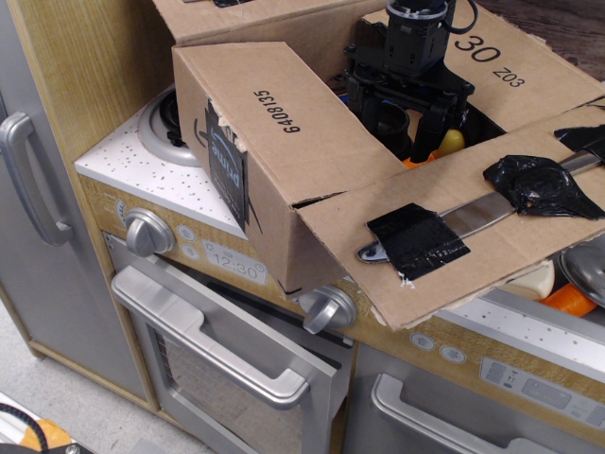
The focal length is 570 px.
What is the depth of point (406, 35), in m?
0.384
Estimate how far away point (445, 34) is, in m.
0.406
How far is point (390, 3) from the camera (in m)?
0.376
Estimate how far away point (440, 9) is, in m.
0.372
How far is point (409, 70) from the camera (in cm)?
39.7
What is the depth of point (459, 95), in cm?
38.9
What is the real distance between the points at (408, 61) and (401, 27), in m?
0.023
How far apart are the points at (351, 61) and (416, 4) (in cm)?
7.7
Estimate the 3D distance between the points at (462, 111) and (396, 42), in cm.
6.7
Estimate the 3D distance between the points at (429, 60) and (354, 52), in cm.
5.6
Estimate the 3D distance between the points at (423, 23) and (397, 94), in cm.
6.0
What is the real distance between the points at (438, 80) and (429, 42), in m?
0.027
